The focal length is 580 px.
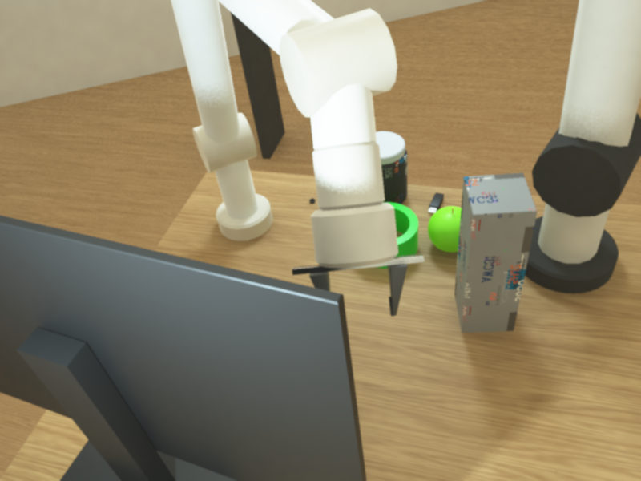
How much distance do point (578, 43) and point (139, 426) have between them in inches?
24.18

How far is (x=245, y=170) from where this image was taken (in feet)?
2.98

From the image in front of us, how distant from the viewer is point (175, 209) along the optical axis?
2.47 meters

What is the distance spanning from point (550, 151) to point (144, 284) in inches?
20.56

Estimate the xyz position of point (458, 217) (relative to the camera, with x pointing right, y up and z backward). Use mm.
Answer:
(206, 34, -862)

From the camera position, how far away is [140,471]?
1.991ft

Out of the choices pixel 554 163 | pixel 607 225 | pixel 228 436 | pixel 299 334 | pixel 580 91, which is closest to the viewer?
pixel 299 334

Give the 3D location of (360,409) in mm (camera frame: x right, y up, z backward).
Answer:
(50, -212, -724)

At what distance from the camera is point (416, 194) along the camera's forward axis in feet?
3.31

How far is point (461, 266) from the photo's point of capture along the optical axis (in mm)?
755

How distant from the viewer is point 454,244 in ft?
2.83

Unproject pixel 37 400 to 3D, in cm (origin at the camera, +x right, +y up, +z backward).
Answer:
(-32.7, -18.5, -66.7)

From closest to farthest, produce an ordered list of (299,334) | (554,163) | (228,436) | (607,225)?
(299,334) < (228,436) < (554,163) < (607,225)

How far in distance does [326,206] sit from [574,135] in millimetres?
370

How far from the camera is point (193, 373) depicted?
17.77 inches

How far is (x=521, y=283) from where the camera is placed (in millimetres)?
716

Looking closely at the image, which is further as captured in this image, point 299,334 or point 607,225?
point 607,225

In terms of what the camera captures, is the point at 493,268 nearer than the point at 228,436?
No

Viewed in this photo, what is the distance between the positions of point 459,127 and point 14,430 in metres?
2.14

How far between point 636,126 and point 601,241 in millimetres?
189

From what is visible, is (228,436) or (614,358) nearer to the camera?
(228,436)

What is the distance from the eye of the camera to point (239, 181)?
909mm

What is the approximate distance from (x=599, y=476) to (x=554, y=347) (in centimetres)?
17.2
